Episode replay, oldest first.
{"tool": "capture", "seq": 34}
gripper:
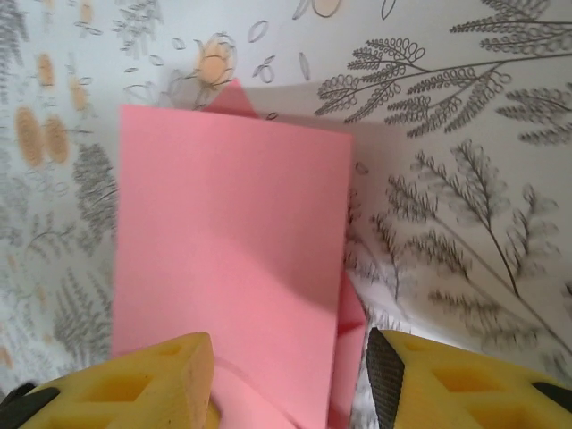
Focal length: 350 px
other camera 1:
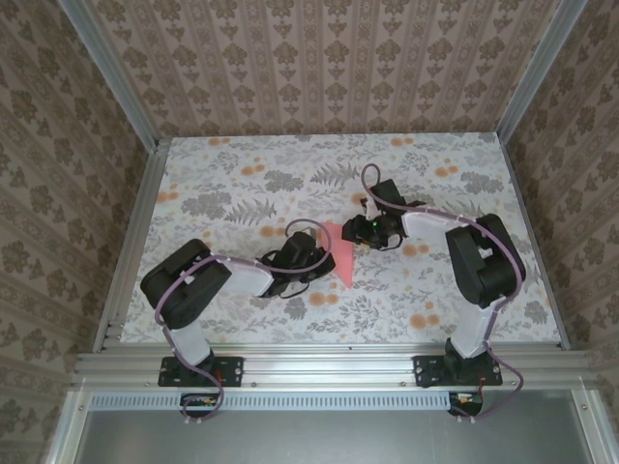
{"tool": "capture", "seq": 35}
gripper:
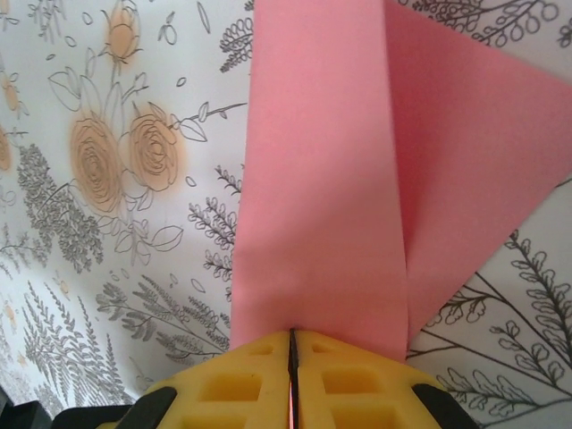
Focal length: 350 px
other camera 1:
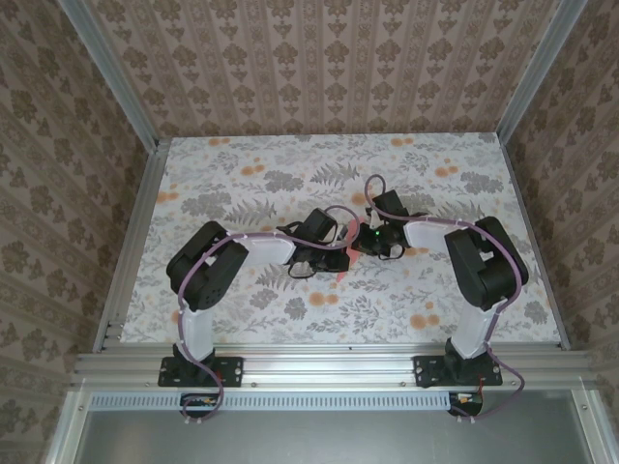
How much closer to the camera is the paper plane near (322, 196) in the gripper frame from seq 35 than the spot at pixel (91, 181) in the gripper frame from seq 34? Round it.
12 centimeters.
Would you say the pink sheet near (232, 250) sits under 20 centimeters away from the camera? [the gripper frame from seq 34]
Yes.
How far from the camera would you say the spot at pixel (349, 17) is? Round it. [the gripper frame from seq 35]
7 centimeters.
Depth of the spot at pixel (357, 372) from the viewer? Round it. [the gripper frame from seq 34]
12 centimeters.
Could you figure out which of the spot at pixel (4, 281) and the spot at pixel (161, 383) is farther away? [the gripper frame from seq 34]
The spot at pixel (4, 281).
